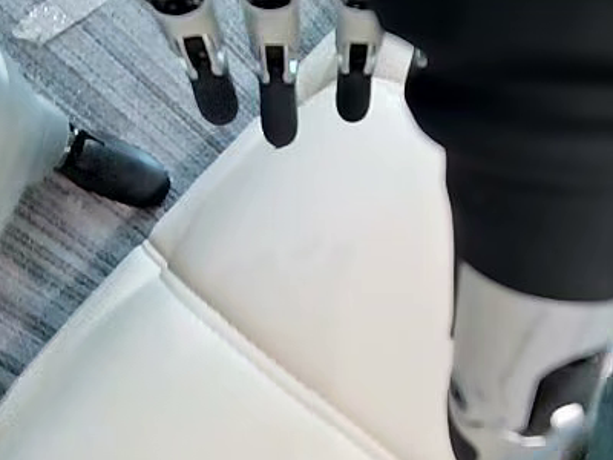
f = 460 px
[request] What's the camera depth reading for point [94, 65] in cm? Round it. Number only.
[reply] 58
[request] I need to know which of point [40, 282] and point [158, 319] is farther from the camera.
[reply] point [40, 282]
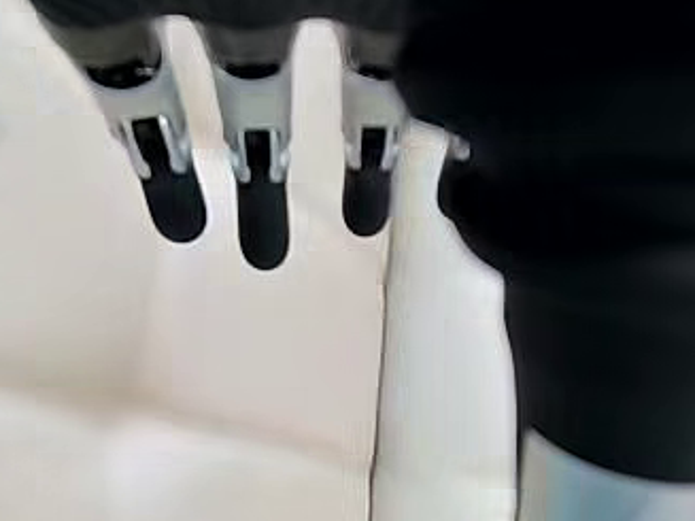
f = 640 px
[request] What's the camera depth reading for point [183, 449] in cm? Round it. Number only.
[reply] 38
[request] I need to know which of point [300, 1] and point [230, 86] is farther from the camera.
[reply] point [230, 86]
